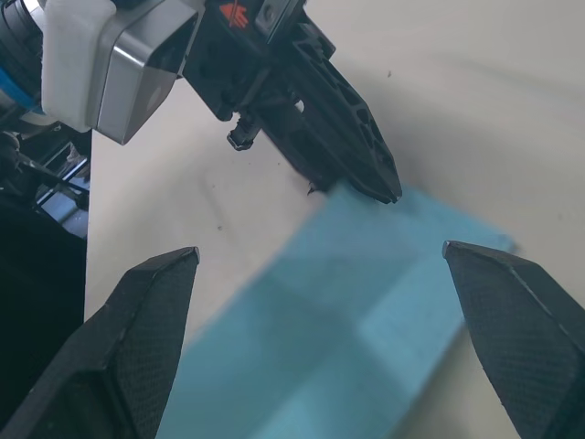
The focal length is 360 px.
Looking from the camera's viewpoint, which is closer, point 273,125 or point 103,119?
point 103,119

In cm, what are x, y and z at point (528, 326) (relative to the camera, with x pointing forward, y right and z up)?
(6.6, 4.4, -2.1)

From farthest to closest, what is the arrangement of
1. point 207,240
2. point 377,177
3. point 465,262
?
1. point 207,240
2. point 377,177
3. point 465,262

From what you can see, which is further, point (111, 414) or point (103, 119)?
point (103, 119)

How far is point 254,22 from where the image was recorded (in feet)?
0.445

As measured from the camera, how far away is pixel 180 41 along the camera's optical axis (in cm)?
12.7

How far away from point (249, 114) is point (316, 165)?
41mm

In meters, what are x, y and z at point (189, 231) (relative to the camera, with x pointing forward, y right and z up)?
(0.250, -0.072, -0.011)

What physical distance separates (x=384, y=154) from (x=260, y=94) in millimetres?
60

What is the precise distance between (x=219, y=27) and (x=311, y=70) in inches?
1.56

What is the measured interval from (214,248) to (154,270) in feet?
0.496

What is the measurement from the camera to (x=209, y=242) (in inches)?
9.13

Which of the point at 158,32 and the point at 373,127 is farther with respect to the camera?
the point at 373,127

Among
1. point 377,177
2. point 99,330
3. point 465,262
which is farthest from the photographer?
point 377,177

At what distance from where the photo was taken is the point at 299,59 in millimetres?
141

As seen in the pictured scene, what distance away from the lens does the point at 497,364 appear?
0.247 ft

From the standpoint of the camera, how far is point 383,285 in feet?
0.491

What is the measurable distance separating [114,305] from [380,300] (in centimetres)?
10.7

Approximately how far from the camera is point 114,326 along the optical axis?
0.060m

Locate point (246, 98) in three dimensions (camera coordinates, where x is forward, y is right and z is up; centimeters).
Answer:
(15.9, -2.1, 5.3)

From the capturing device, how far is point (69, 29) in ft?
0.304

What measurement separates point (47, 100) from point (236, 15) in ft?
0.240

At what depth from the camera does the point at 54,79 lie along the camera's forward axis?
0.102 meters
